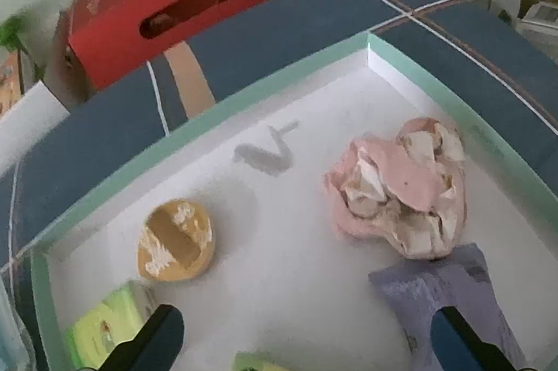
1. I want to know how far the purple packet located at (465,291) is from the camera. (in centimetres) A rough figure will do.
It's about 13 centimetres away.
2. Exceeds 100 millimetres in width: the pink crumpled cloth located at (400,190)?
No
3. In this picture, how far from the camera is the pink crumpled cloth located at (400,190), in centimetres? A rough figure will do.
Somewhere near 15 centimetres.
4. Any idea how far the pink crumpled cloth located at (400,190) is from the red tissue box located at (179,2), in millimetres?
Roughly 394 millimetres.
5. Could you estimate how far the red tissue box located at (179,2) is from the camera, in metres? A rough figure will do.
Somewhere near 0.35 metres.
